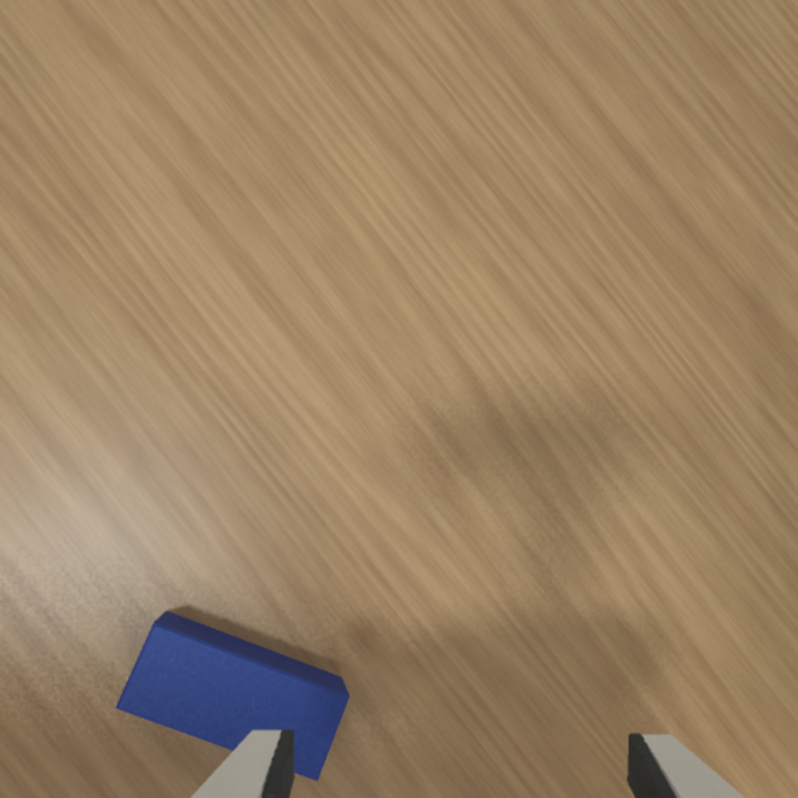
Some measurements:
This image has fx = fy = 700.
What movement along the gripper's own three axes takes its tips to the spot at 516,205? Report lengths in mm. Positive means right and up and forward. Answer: [32, 132, 155]
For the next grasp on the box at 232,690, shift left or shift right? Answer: left
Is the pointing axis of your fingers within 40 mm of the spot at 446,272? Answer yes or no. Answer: no
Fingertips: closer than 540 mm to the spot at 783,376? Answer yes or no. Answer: yes
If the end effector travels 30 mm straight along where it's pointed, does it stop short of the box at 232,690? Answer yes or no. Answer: yes
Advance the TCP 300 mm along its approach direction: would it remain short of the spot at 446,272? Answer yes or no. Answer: no
